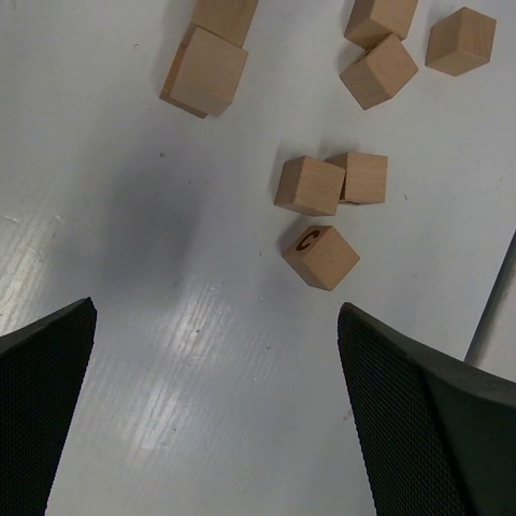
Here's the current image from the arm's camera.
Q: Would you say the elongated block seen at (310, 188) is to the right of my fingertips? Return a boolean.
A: true
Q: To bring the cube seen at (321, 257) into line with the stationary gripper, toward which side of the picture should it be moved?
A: left
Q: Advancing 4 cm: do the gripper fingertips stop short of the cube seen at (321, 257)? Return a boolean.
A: true
